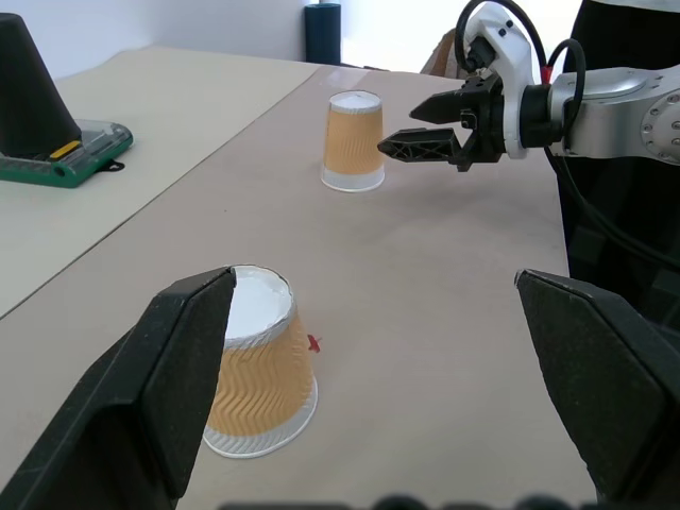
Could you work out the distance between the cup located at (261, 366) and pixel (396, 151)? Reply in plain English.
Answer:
It's about 273 millimetres.
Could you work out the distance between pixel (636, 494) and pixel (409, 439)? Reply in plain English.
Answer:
It's about 174 millimetres.
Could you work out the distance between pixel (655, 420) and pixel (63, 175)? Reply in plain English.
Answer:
It's about 507 millimetres.
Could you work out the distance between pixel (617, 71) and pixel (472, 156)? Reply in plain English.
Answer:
It's about 119 millimetres.
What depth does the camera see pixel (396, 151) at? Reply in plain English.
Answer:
The camera is 398 millimetres from pixel (396, 151).
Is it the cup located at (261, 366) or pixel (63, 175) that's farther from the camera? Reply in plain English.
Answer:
Probably pixel (63, 175).
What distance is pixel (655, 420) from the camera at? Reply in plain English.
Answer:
Depth: 60 millimetres.
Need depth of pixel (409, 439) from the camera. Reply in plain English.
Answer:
Looks like 227 millimetres.
